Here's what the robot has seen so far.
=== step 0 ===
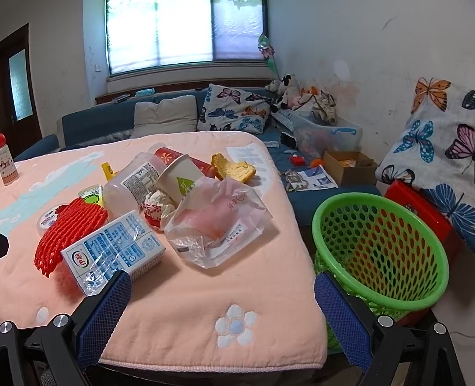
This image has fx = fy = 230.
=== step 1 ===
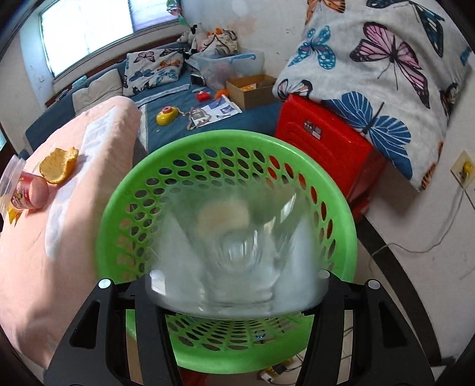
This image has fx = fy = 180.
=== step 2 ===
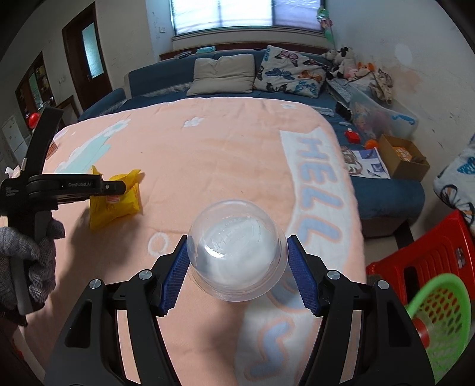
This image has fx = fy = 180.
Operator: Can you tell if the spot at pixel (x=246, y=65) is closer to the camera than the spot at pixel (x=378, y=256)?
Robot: no
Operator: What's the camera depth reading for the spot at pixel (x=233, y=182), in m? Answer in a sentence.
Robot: In camera coordinates, the spot at pixel (x=233, y=182) has a depth of 0.23 m.
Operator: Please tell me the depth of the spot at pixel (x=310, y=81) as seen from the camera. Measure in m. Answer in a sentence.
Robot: From where the picture was taken, the spot at pixel (x=310, y=81) is about 1.28 m away.
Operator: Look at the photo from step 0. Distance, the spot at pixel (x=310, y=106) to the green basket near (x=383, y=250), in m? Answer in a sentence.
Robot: The distance of the spot at pixel (x=310, y=106) from the green basket near (x=383, y=250) is about 1.36 m.
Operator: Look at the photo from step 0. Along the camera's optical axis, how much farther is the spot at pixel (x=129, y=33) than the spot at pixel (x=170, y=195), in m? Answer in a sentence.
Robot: Compared with the spot at pixel (x=170, y=195), the spot at pixel (x=129, y=33) is farther from the lens by 1.79 m.
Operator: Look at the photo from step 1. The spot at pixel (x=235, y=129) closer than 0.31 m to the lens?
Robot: no
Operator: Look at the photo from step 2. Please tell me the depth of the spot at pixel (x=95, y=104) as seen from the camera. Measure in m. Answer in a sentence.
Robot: In camera coordinates, the spot at pixel (x=95, y=104) has a depth of 1.28 m.
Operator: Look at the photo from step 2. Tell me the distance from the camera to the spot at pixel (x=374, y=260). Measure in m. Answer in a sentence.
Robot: The spot at pixel (x=374, y=260) has a depth from the camera of 0.71 m.
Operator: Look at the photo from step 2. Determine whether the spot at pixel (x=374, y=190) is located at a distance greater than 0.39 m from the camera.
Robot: yes
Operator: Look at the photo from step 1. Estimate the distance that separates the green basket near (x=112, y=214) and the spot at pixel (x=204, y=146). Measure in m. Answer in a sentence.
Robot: The actual distance between the green basket near (x=112, y=214) and the spot at pixel (x=204, y=146) is close to 0.15 m.
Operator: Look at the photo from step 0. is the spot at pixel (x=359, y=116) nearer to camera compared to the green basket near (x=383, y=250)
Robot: no
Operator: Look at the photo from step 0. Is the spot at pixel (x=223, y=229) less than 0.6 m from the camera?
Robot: yes
